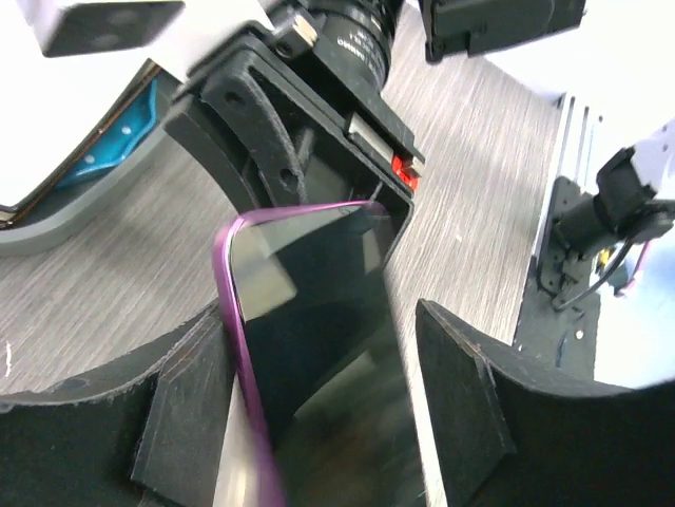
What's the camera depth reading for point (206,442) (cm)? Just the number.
10.5
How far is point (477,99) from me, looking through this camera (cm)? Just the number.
59.8
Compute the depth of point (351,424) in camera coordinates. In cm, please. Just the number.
12.6
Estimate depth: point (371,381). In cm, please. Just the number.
12.9
